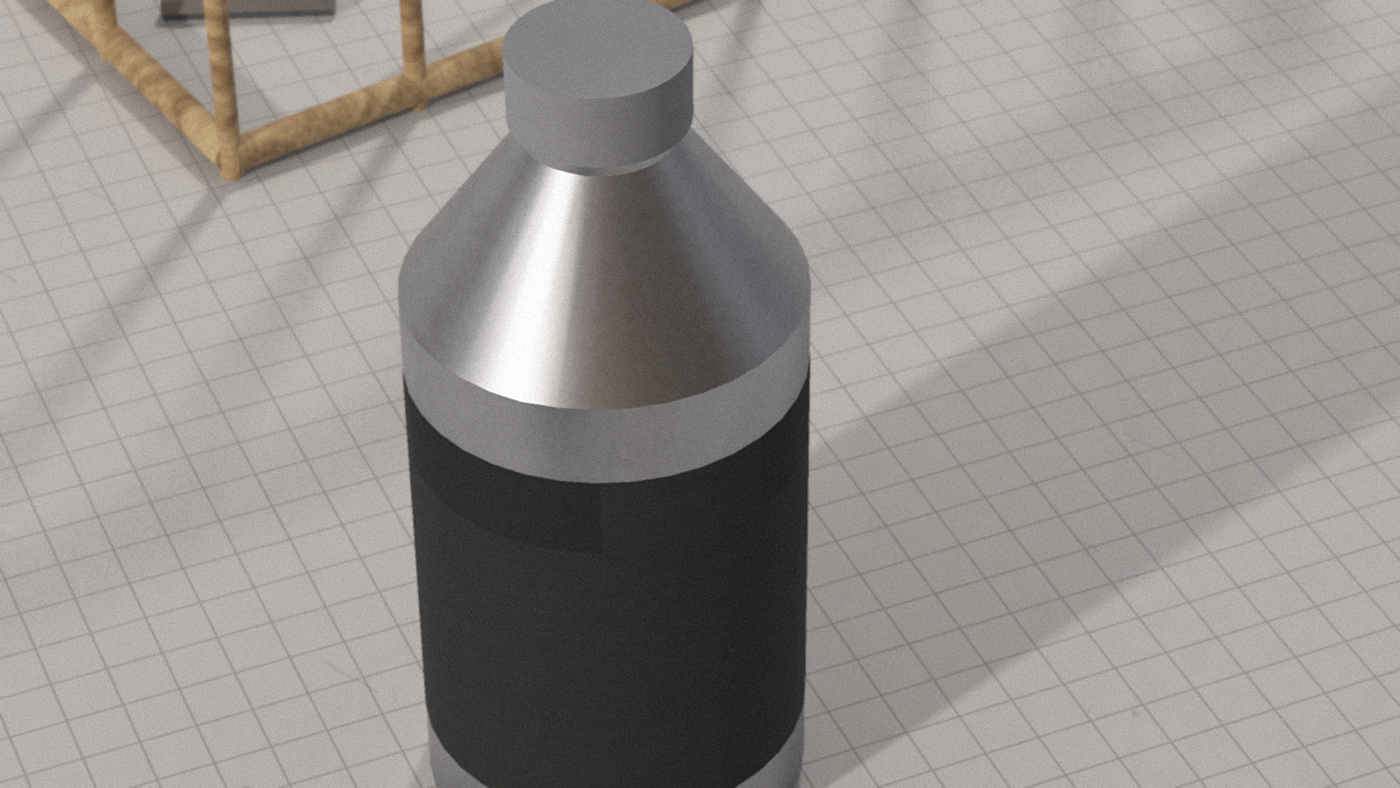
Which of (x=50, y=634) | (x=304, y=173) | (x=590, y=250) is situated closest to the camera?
(x=590, y=250)

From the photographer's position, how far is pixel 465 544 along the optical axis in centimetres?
62.9

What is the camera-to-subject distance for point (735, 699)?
0.65 m

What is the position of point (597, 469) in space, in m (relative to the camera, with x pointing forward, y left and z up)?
(0.607, 0.016, -0.012)

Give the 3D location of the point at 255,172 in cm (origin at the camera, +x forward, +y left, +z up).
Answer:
(83.4, 9.7, 4.9)

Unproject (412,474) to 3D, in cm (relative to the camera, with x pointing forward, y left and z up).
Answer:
(64.0, 4.8, -1.4)

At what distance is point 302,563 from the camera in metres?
0.73

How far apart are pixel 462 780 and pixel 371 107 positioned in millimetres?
220

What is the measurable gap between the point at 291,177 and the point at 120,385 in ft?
0.26

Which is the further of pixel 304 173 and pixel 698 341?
pixel 304 173

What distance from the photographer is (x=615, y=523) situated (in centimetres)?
61.4

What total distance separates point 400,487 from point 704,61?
162mm

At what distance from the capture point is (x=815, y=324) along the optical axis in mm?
790

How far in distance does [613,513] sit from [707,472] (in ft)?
0.05

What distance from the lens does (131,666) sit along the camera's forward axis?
2.326 feet

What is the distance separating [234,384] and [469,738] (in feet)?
0.47

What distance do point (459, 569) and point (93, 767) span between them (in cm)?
9.6

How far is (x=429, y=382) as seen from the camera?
0.61 metres

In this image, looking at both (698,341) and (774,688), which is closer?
(698,341)

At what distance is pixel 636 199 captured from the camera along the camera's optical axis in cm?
59.8

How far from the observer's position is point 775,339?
61.1cm

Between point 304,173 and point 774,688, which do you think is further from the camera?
point 304,173

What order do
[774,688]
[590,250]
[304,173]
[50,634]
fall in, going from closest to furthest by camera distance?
1. [590,250]
2. [774,688]
3. [50,634]
4. [304,173]
